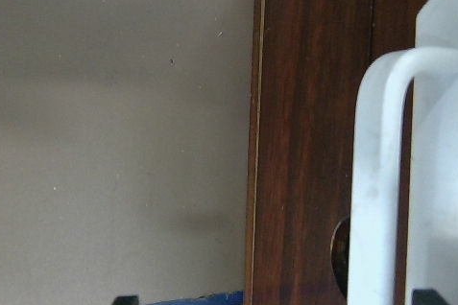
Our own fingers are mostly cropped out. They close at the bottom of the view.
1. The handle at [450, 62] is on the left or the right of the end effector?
right
